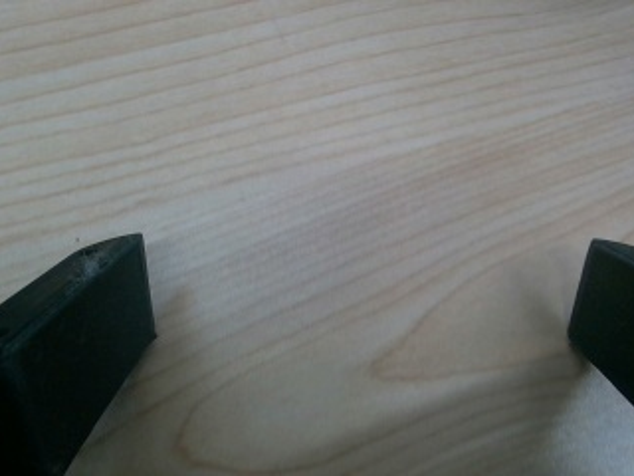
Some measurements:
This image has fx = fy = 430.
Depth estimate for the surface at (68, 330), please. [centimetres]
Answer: About 6.2 cm
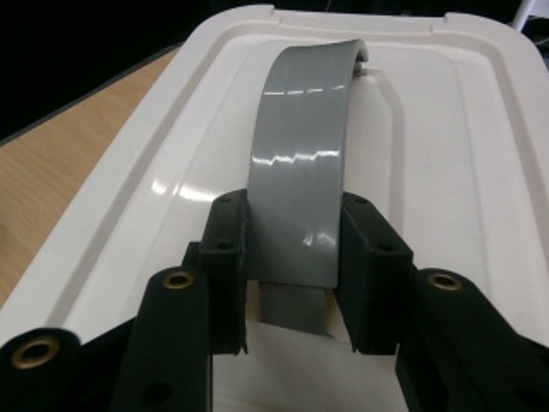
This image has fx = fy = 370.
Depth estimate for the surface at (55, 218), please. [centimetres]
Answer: About 36.6 cm
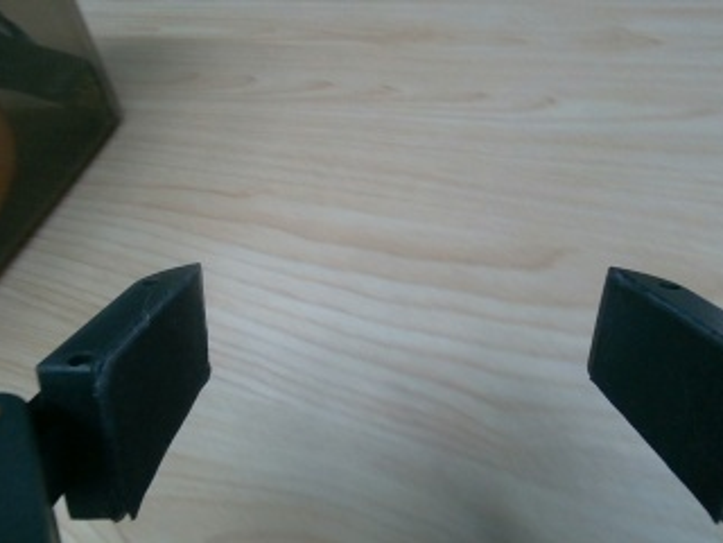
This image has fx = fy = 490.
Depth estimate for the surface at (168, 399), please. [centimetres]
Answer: About 8.0 cm
